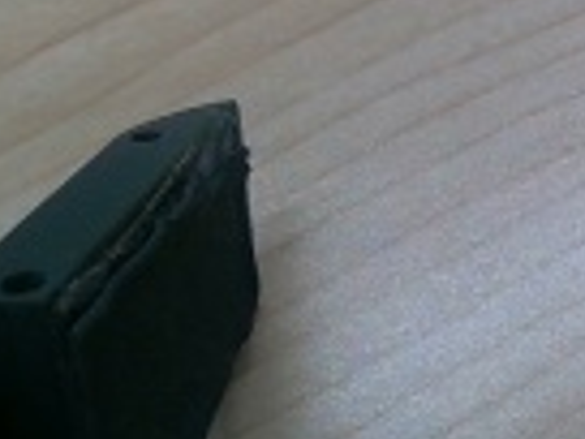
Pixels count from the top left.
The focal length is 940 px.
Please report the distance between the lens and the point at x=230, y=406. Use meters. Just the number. 0.102
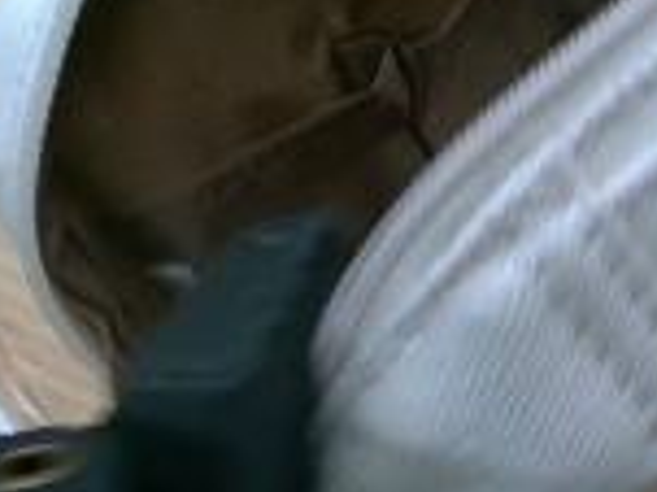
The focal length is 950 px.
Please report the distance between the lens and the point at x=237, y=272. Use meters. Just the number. 0.088
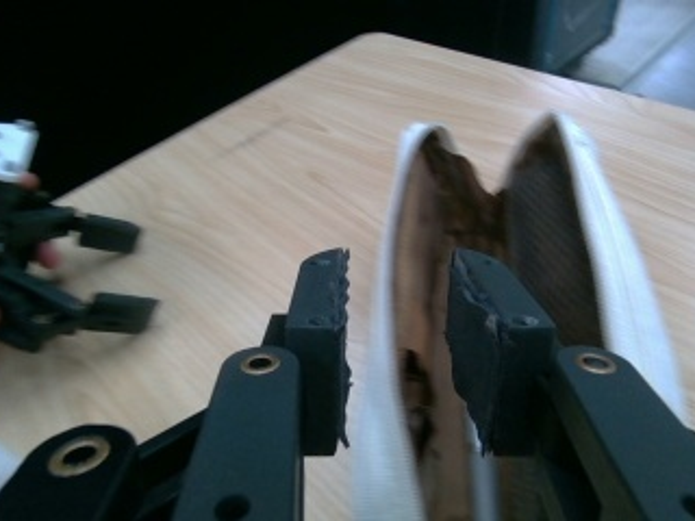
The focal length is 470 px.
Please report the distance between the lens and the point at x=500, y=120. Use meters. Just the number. 0.406
